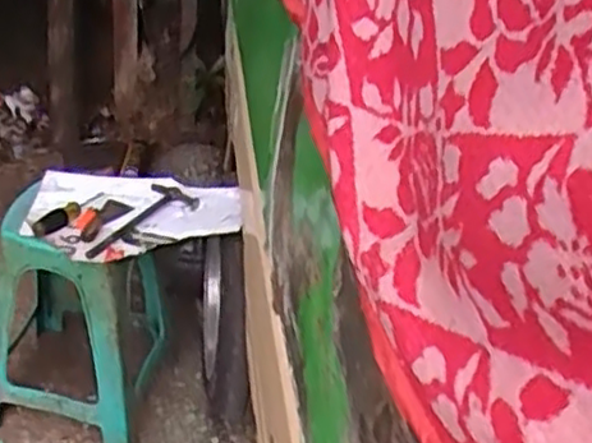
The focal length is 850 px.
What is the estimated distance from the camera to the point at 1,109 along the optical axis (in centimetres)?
251.1

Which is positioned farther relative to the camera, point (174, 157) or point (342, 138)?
point (174, 157)

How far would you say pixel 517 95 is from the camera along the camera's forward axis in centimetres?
51.6

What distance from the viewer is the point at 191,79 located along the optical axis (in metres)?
2.45

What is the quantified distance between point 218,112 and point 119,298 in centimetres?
113.7

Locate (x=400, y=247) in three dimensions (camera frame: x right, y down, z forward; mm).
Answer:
(79, 19, 643)

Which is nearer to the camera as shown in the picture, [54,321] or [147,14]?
[54,321]

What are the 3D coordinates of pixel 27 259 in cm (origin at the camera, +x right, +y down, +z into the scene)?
(-47.7, 6.8, 147.9)

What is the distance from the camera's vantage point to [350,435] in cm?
74.0

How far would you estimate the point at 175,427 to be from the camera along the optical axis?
5.735 ft

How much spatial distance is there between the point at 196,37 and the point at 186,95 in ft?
0.61

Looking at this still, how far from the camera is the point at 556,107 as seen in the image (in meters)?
0.47

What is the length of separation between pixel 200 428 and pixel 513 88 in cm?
136.1

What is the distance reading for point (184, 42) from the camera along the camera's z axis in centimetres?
241.9

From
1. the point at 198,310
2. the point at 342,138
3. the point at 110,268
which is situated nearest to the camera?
the point at 342,138

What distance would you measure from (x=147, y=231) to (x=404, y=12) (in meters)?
0.86

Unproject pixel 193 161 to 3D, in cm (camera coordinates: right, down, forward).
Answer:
(-29.0, -17.1, 239.2)

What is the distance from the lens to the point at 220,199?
1.50 metres

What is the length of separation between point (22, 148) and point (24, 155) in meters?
0.02

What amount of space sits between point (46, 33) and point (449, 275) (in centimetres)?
214.7

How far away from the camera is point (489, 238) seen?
477 millimetres

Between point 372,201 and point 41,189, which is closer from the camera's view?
point 372,201

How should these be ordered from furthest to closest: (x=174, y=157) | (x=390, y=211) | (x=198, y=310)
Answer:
(x=174, y=157)
(x=198, y=310)
(x=390, y=211)
